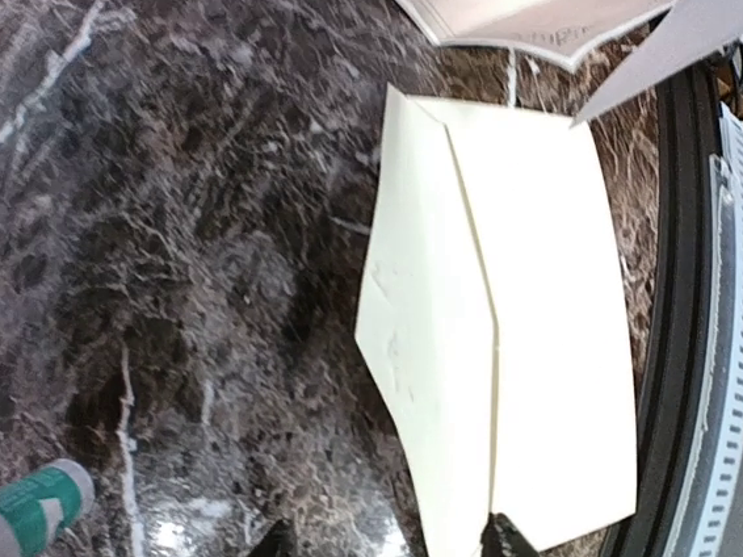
Prompt: Which of the small white-capped green tube at pixel column 20, row 516 or the envelope at pixel column 492, row 329 would a ball rolled straight from the camera at constant speed take longer to hit, if aimed at each in turn?
[A] the envelope
[B] the small white-capped green tube
Response: A

Prompt: Would a camera move just long enough to touch the small white-capped green tube at pixel column 20, row 516 be too short to touch the envelope at pixel column 492, row 329?
[A] yes
[B] no
Response: A

Prompt: With image x growing to the right, if the target is the envelope at pixel column 492, row 329 and the gripper is at the small white-capped green tube at pixel column 20, row 516, is the error (target x minus gripper x) positive or negative?
[A] positive
[B] negative
Response: A

Prompt: From which side of the photo should a sideways-moving cover start so that the small white-capped green tube at pixel column 20, row 516 stays visible longer than the envelope at pixel column 492, row 329, left or right?
[A] right
[B] left
Response: A

